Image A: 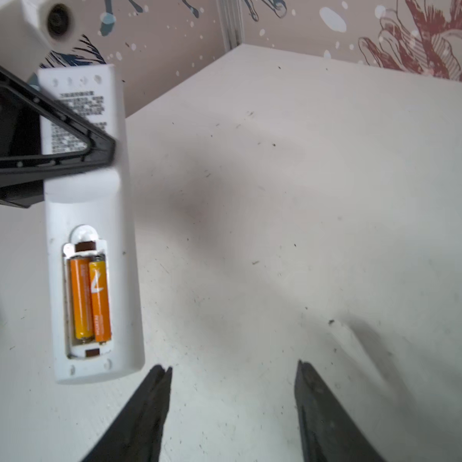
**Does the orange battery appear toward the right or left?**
left

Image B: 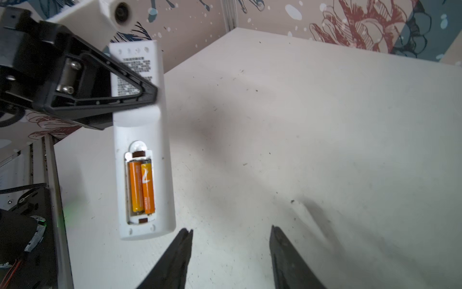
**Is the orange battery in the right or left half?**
left

